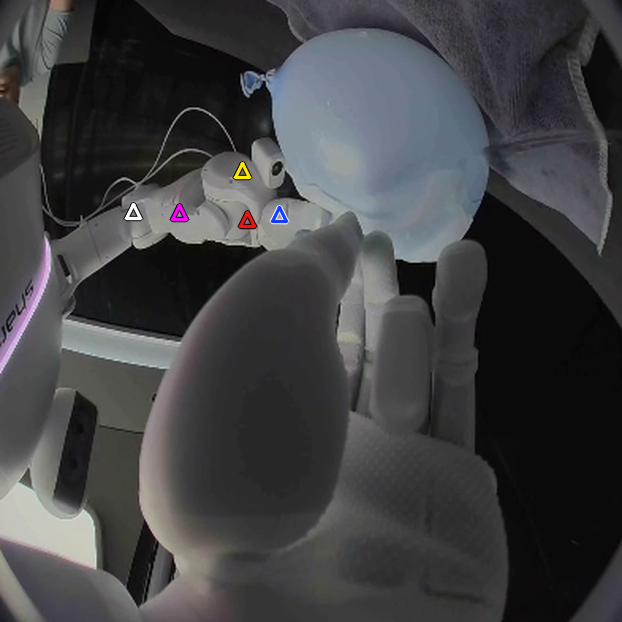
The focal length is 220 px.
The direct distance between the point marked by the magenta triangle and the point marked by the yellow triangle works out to 0.129 m.
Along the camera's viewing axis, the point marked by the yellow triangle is 0.265 m out.
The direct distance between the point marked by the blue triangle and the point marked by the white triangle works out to 0.377 m.
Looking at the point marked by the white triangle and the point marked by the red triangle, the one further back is the point marked by the white triangle.
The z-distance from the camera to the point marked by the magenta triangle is 0.299 m.
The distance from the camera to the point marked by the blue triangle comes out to 0.247 m.
